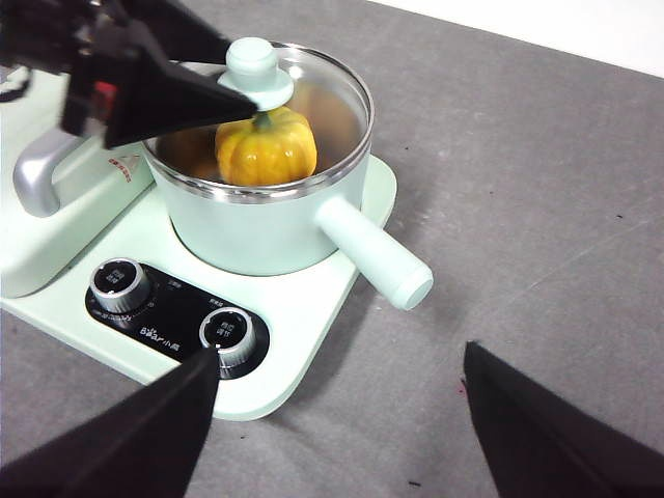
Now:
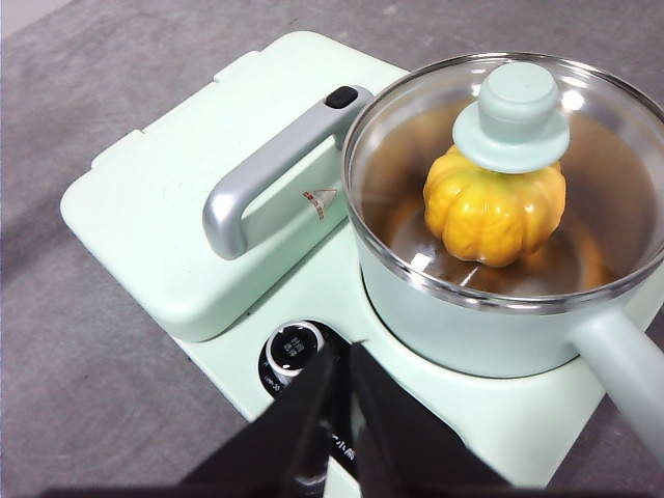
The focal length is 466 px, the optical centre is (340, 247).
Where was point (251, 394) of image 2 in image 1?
[80, 324]
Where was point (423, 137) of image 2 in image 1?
hidden
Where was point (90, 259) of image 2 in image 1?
out of view
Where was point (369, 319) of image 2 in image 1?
[182, 254]
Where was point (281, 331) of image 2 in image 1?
[102, 267]
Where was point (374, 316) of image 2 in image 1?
[185, 252]
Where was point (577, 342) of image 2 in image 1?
[323, 225]
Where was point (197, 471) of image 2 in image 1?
on the gripper
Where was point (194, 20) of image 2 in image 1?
out of view
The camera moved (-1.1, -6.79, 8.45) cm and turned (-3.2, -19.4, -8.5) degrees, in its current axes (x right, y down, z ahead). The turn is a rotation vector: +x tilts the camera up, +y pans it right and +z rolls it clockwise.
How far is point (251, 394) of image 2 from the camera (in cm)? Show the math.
Same point in image 1: (80, 324)
Lens distortion: small
Without the rotation = (80, 324) rotated by (3.2, 19.4, 8.5) degrees = (255, 266)
Disparity in y = 266 - 394 = -128 px
Pixels from centre = 266 - 247 = 19 px
Depth = (focal length × move down - pixels from centre × move ahead) / disparity = (466 × (-6.79) - 19 × 8.45) / (-128) = (-3164.14 - 160.55) / (-128) = -3324.69 / (-128) = 26.0 cm
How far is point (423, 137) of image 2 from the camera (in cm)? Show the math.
Same point in image 1: hidden, so can't triangulate
Estimated depth ≈ 28.4 cm
